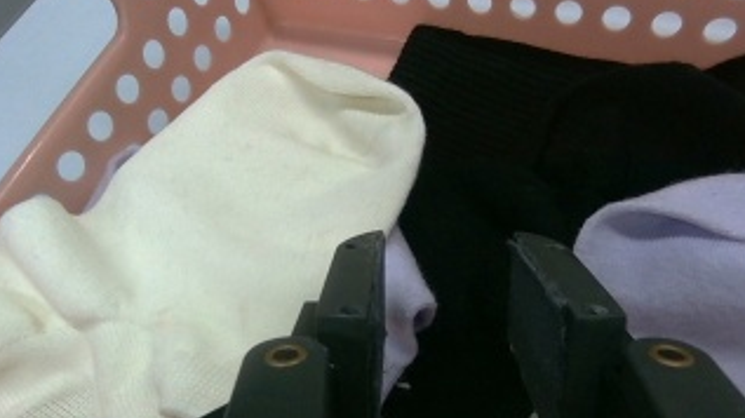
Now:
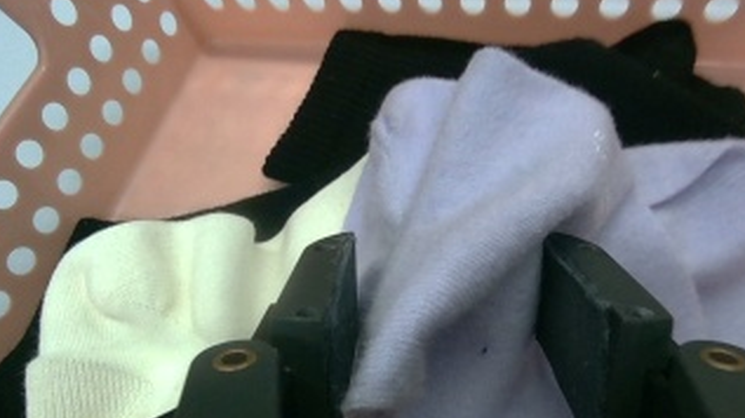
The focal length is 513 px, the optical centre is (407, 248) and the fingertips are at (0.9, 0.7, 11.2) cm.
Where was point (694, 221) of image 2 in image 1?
out of view
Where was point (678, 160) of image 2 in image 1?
out of view
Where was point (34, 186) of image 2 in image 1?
[101, 159]
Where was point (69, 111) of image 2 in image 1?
[141, 84]
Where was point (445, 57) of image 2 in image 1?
[529, 65]
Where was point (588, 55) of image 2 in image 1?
[693, 79]
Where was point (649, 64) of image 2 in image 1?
out of view
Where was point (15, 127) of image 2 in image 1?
[89, 98]
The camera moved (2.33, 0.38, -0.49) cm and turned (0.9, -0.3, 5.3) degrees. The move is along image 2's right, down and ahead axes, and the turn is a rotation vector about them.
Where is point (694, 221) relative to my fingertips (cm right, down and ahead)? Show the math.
Same point in image 1: out of view, so can't triangulate
Depth by eye ≈ 11.8 cm
Right of the camera = (x - centre x) · depth / focal length = (694 - 407) · 11.8 / 513 = 6.6 cm
Down from the camera = (y - centre y) · depth / focal length = (221 - 248) · 11.8 / 513 = -0.6 cm
Offset = (right, down, depth) - fingertips = (6.6, -0.6, 11.8) - (0.9, 0.7, 11.2) = (5.7, -1.3, 0.6) cm
If I closed now, would that point be between the fingertips? no
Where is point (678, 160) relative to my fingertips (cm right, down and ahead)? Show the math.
Same point in image 1: out of view, so can't triangulate
Depth by eye ≈ 11.3 cm
Right of the camera = (x - centre x) · depth / focal length = (678 - 407) · 11.3 / 513 = 6.0 cm
Down from the camera = (y - centre y) · depth / focal length = (160 - 248) · 11.3 / 513 = -1.9 cm
Offset = (right, down, depth) - fingertips = (6.0, -1.9, 11.3) - (0.9, 0.7, 11.2) = (5.1, -2.6, 0.1) cm
If I closed now, would that point be between the fingertips? no
